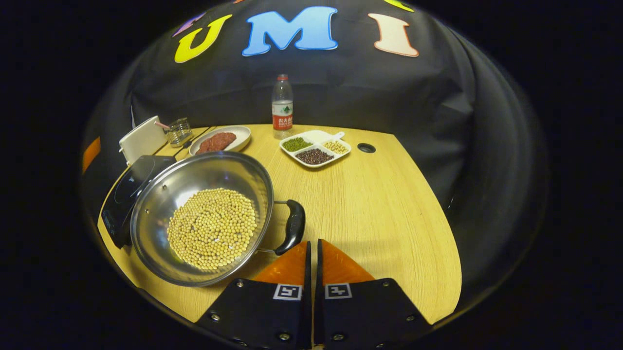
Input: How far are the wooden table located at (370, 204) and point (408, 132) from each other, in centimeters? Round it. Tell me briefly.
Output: I get 43 centimetres.
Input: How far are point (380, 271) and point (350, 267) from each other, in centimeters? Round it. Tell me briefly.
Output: I get 13 centimetres.
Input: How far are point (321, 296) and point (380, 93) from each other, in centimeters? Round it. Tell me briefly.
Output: I get 58 centimetres.
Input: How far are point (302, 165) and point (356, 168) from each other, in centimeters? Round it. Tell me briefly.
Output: I get 12 centimetres.
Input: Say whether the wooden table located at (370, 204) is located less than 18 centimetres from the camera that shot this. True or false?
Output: False.
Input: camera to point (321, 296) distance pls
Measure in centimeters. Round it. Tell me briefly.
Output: About 6 centimetres from the camera.
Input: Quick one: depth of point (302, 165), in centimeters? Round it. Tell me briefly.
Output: Roughly 36 centimetres.
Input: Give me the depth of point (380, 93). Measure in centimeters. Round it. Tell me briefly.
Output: Roughly 42 centimetres.
